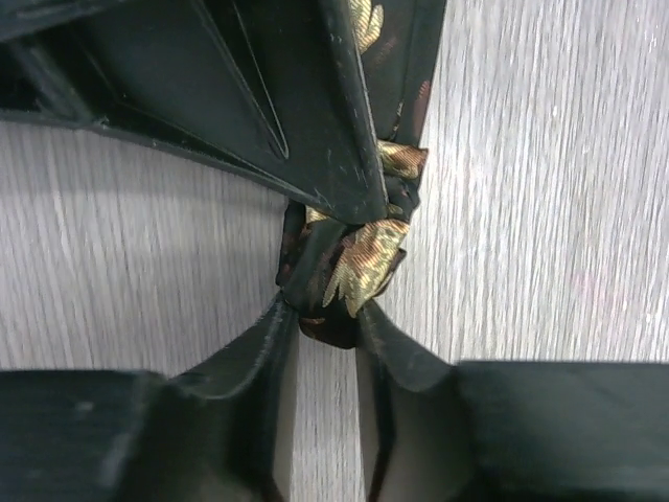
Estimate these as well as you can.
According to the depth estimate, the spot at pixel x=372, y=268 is 124 mm from the camera.
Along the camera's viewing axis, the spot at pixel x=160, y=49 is 78 mm out.
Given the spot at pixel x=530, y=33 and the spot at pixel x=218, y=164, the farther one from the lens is the spot at pixel x=530, y=33.
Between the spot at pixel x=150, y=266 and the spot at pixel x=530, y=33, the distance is 155 mm.
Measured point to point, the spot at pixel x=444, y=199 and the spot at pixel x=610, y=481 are 126 mm apart.
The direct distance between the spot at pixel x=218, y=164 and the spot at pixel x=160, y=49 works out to 27 mm.
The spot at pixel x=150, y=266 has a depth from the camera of 146 mm.
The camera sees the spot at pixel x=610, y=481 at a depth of 29 mm.
